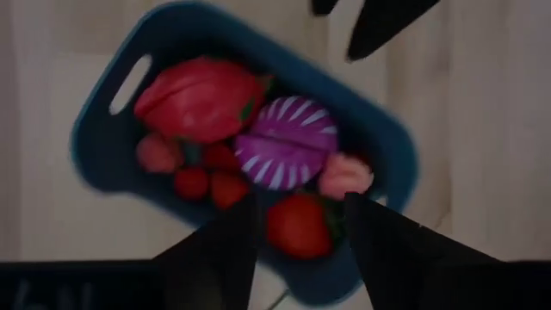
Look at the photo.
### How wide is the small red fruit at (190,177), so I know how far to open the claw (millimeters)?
20

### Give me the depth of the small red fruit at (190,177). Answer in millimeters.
168

